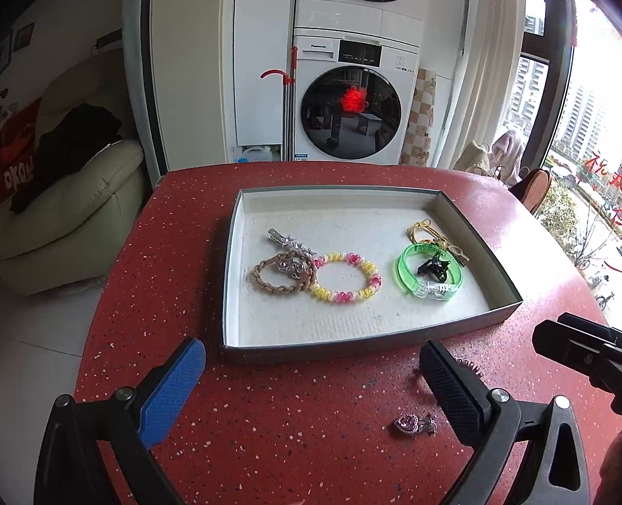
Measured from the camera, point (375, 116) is 43.6 inches away.
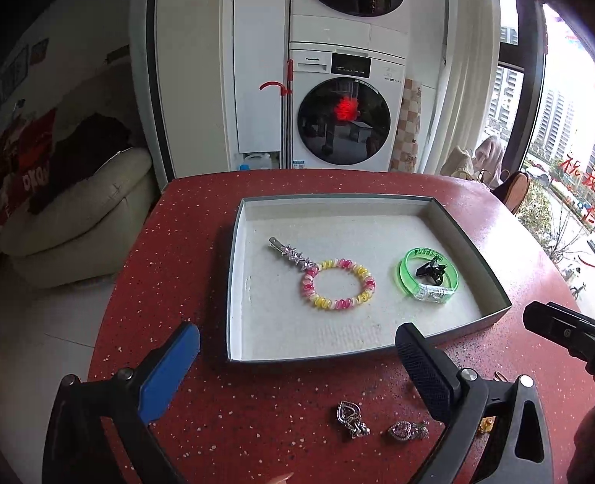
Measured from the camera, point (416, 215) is 13.3 inches away.
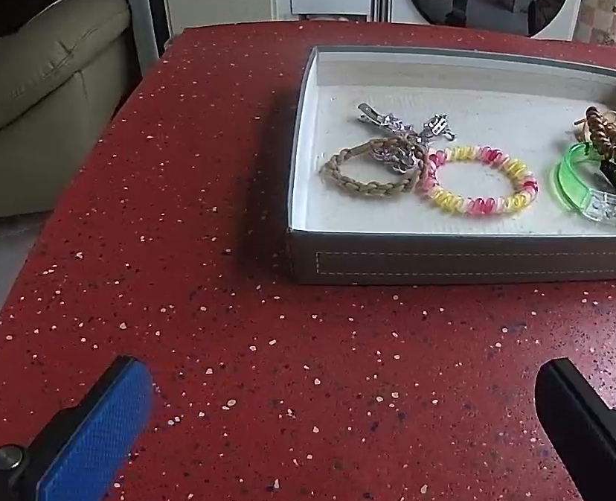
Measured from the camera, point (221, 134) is 12.8 inches away.
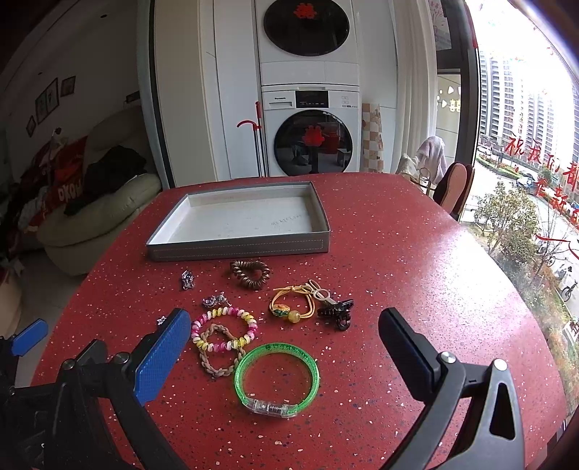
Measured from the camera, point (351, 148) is 50.0 inches away.
